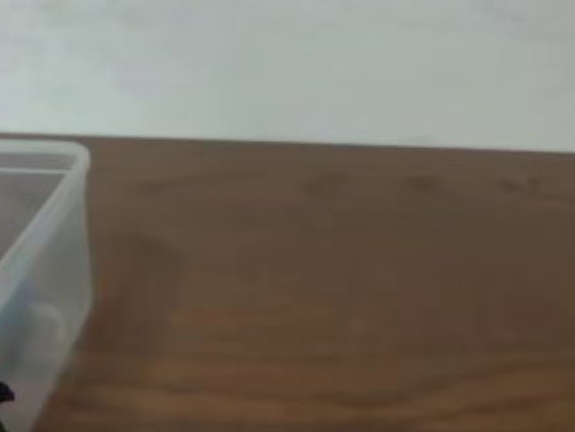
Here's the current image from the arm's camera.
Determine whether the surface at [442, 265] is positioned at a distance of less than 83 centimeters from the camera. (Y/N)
Y.

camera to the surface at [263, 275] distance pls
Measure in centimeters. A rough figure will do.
43 centimeters.

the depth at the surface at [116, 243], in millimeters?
464 millimeters.

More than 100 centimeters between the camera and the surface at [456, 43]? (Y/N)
N.

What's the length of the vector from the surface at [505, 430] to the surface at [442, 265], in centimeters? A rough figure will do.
15 centimeters.

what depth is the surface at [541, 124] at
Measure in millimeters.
595 millimeters.

